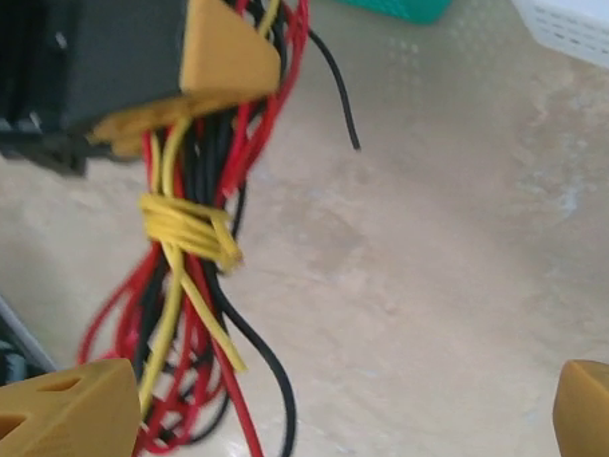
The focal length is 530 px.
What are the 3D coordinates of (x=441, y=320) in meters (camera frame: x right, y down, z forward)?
(0.086, 0.058, 0.329)

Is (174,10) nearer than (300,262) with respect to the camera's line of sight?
Yes

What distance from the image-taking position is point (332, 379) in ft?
1.127

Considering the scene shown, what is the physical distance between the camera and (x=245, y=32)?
17.3 cm

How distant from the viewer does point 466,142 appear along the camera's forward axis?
0.360 meters

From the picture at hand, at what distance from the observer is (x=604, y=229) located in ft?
1.009

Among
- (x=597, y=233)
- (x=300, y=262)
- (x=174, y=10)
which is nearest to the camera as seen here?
(x=174, y=10)

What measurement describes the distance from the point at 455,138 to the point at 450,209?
54 mm

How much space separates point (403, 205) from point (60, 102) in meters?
0.249

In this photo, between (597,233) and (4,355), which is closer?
(597,233)

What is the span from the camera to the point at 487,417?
302mm

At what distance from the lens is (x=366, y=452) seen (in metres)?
0.322

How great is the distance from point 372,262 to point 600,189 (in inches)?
5.99

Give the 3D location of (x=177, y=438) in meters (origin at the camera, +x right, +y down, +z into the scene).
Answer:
(-0.039, 0.065, 0.172)

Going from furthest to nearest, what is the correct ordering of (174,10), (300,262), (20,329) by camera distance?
(20,329) → (300,262) → (174,10)

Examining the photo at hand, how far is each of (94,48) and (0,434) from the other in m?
0.115

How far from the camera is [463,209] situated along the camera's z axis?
1.133ft

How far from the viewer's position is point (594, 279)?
0.301m

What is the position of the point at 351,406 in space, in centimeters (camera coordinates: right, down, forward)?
(3.0, 11.0, 33.4)

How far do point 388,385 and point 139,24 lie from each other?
0.253 meters

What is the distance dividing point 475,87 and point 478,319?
6.57 inches

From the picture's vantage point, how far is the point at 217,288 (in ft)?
0.567

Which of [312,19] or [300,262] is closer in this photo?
[300,262]
